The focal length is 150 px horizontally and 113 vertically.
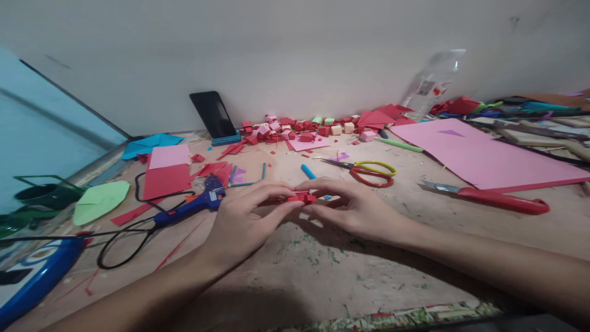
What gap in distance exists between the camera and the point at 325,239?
216 millimetres

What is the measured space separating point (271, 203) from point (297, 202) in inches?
2.31

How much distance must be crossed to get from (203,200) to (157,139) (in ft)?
1.280

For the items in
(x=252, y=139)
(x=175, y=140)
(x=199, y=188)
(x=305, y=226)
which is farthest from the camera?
(x=175, y=140)

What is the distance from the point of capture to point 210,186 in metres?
0.286

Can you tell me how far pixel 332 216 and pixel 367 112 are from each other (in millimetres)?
451

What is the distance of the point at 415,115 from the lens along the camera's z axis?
456 mm

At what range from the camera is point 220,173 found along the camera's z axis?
0.338 metres

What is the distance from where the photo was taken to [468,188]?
254 mm

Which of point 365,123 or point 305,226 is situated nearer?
point 305,226

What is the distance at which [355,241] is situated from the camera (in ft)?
0.697

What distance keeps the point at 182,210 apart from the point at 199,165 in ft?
0.585

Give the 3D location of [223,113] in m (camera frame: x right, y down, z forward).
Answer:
(-0.212, -0.211, 0.437)

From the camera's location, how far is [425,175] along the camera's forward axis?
0.303m

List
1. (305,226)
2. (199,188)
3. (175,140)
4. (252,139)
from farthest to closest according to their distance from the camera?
(175,140) > (252,139) > (199,188) > (305,226)

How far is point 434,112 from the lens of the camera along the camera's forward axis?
1.630 feet

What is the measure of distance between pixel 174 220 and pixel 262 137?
323mm

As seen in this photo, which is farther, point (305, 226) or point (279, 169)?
point (279, 169)

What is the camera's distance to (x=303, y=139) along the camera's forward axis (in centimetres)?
41.9

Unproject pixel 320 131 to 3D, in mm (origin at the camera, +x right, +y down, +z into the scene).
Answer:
(81, -142, 443)

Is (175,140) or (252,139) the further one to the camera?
(175,140)

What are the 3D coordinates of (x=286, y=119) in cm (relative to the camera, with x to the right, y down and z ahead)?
(-2.4, -20.3, 47.3)

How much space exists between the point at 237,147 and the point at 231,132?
0.087 metres
